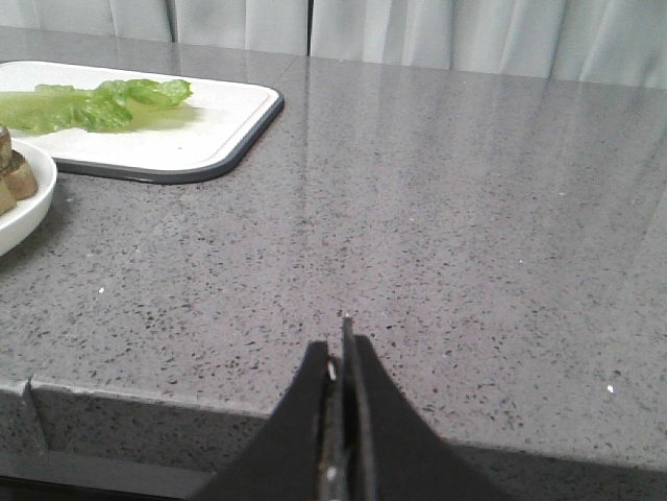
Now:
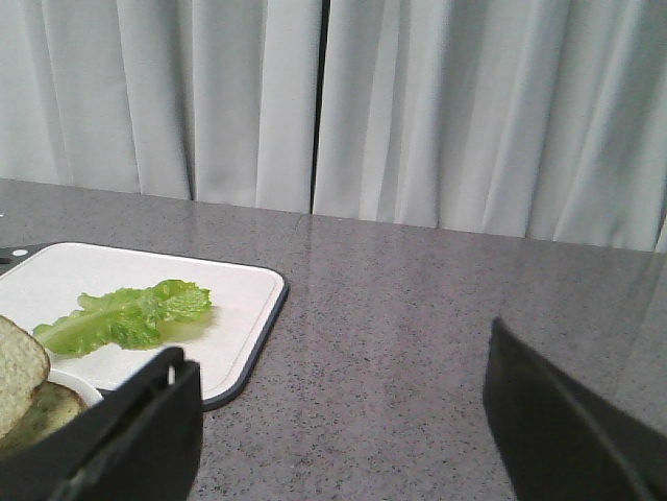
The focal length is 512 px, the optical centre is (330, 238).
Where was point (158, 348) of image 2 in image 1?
[131, 133]
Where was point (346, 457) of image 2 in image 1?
[356, 221]
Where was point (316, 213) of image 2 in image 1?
[314, 55]
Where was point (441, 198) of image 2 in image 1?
[456, 33]
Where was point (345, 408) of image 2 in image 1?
[354, 186]
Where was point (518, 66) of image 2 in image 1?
out of view
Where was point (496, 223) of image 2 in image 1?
[516, 65]
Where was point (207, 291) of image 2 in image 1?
[188, 85]
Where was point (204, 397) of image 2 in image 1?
[186, 168]
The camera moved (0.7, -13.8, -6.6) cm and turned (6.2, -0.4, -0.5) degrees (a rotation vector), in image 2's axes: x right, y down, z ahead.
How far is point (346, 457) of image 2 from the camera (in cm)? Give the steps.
Same point in image 1: (356, 221)
Lens distortion: small
Without the rotation = (356, 221) rotated by (-6.2, 0.4, 0.5) degrees = (360, 277)
Parallax in y = 277 - 457 = -180 px
Pixels from centre = 277 - 238 = 39 px
Depth = (focal length × move down - pixels from centre × move ahead) / parallax = (512 × (-13.8) - 39 × (-6.6)) / (-180) = (-7065.6 - (-257.4)) / (-180) = -6808.2 / (-180) = 37.8 cm
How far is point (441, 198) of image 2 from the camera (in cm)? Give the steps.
Same point in image 1: (456, 33)
Lens distortion: small
Without the rotation = (456, 33) rotated by (-6.2, 0.4, 0.5) degrees = (457, 96)
Parallax in y = 96 - 198 = -102 px
Pixels from centre = 96 - 238 = -142 px
Depth = (focal length × move down - pixels from centre × move ahead) / parallax = (512 × (-13.8) - (-142) × (-6.6)) / (-102) = (-7065.6 - 937.2) / (-102) = -8002.8 / (-102) = 78.5 cm
